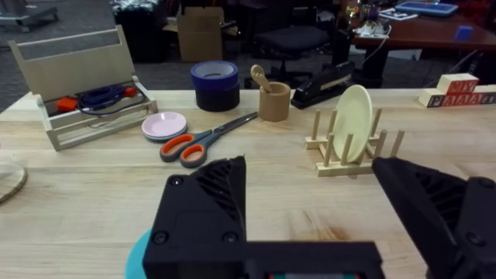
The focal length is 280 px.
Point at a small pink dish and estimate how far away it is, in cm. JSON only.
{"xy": [164, 124], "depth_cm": 52.2}
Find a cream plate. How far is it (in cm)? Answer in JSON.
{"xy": [353, 117], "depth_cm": 41.2}
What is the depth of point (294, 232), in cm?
34.3
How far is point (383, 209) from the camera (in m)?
0.371
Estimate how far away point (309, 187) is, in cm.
40.5
